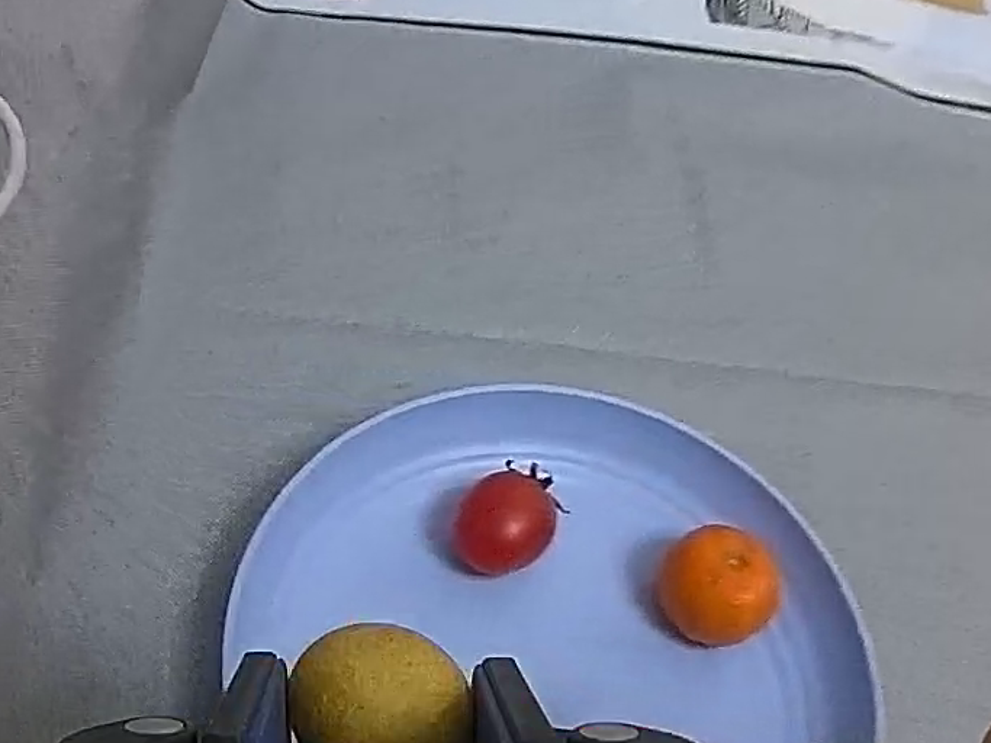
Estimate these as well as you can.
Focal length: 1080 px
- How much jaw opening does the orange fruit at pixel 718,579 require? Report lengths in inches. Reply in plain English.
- That'd be about 1.5 in.
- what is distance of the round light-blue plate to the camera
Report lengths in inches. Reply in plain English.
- Estimated at 13.1 in.
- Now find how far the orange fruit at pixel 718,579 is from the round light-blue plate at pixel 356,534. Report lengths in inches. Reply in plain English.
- Around 4.5 in, point to point.
